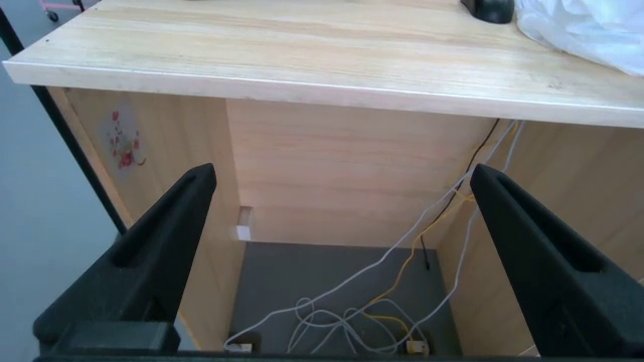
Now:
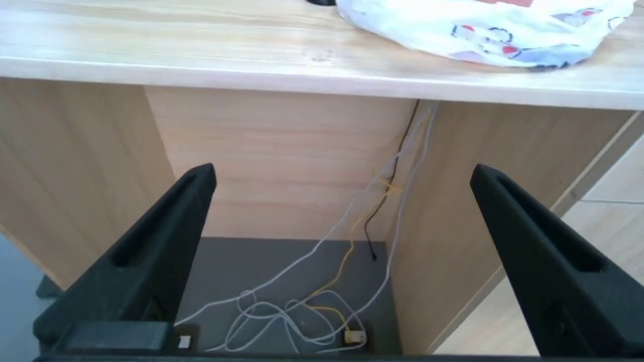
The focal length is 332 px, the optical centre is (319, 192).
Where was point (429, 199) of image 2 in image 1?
hidden
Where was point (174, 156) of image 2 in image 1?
[241, 162]
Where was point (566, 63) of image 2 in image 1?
out of view
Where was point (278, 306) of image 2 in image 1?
[337, 314]
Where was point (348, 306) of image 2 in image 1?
[407, 315]
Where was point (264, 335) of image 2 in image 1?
[325, 344]
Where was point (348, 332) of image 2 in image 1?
[410, 342]
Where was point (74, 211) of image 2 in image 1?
hidden
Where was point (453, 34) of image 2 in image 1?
out of view
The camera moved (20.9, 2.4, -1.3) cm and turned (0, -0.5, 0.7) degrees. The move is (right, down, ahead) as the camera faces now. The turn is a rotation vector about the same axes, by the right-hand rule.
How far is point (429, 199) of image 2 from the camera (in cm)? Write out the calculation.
Match in image 1: hidden, so can't triangulate
Estimated depth: about 84.1 cm
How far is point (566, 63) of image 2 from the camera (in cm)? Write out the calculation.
Match in image 1: out of view, so can't triangulate
Estimated depth: about 32.5 cm
